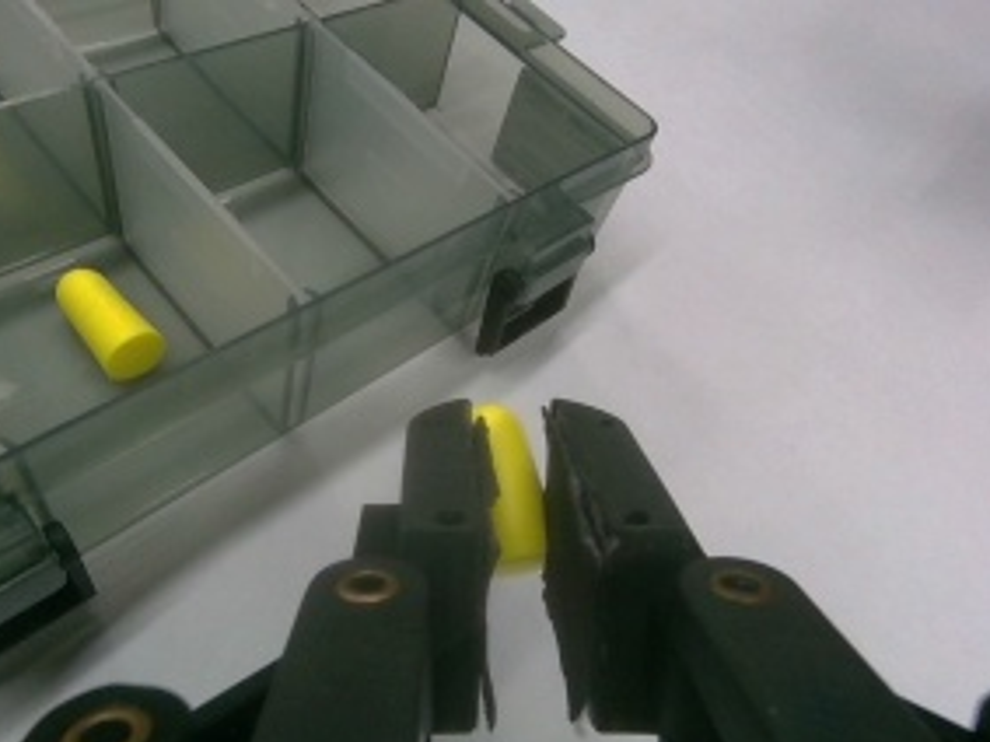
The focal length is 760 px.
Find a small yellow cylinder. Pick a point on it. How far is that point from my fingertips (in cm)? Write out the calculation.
Where the fingertips would meet: at (502, 470), depth ≈ 11.4 cm
Small yellow cylinder: at (120, 337), depth ≈ 14.1 cm
Ahead = object depth - fingertip depth = 14.1 - 11.4 = 2.7 cm
Right of the fingertips ≈ -6.9 cm
Down from the fingertips ≈ -2.3 cm
Distance = sqrt(ahead^2 + right^2 + down^2) = sqrt(2.7^2 + (-6.9)^2 + (-2.3)^2) = 7.8 cm
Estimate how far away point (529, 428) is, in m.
0.17
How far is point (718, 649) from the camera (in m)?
0.06
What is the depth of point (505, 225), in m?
0.14
